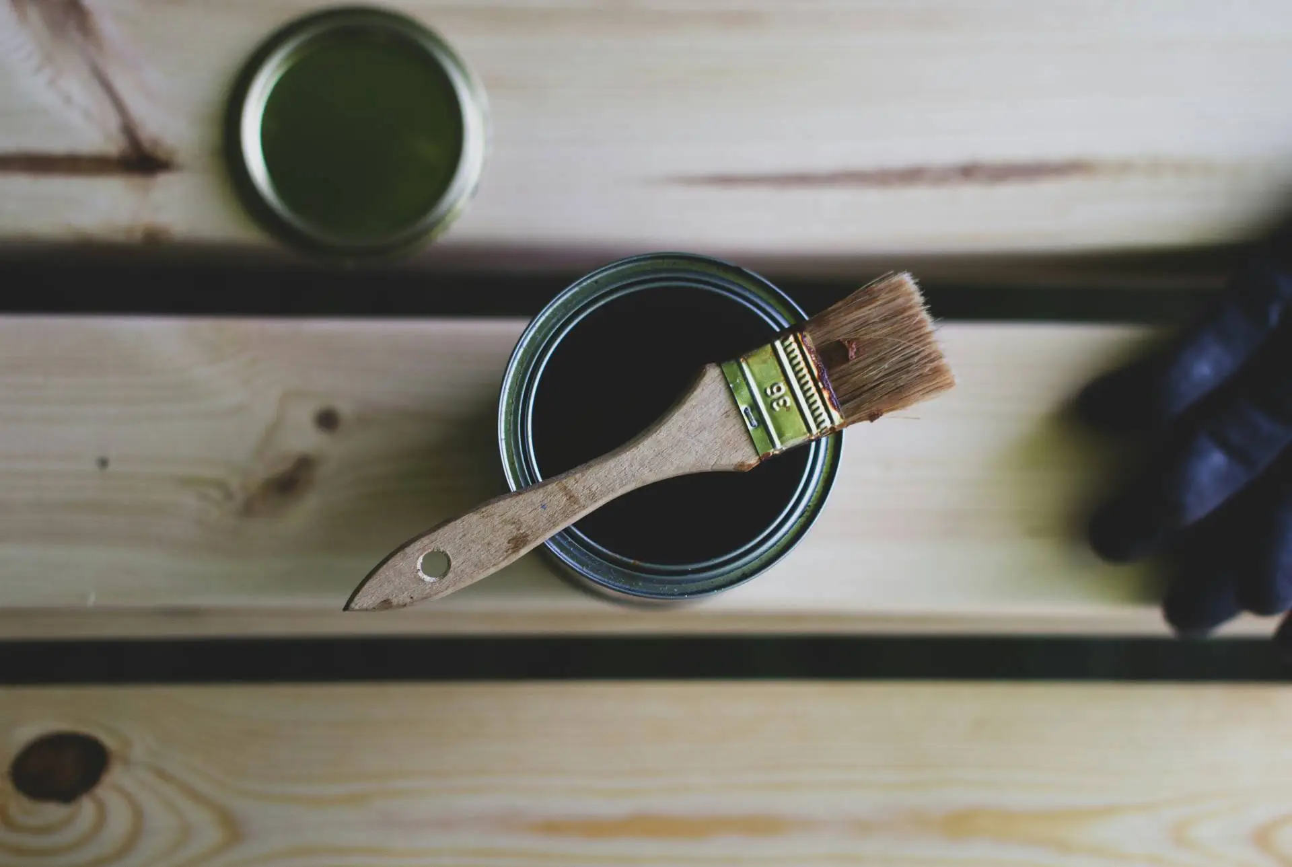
What is the distance between the bristle of paintbrush @ (879, 349) and the wooden brush handle @ (567, 496), measured point to point?
~11.4 centimetres
How far away does the open paint can @ (623, 395) sit from the point where this was shot?
~52.7 centimetres
What's the camera depth reading for the bristle of paintbrush?
~49.8 centimetres
